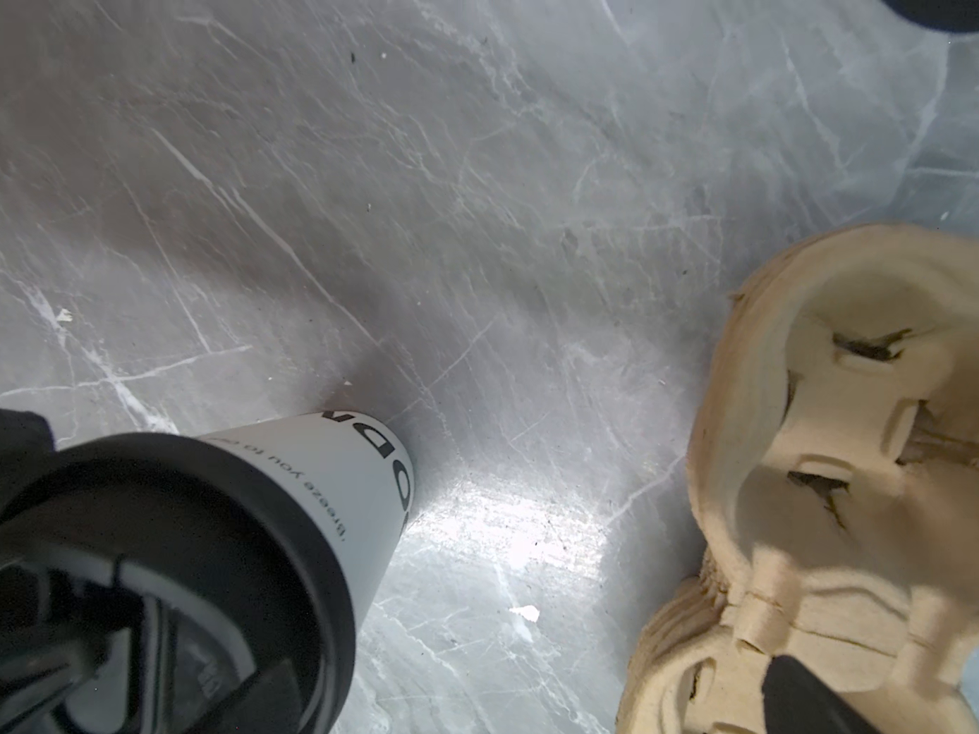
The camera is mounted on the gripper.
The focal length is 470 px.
To aim the arm at the black lid located at (161,555), jog it 71 mm to the left and 24 mm up.
Along the tool axis, the black lid located at (161,555) sits beyond the tool tip by 6 mm.
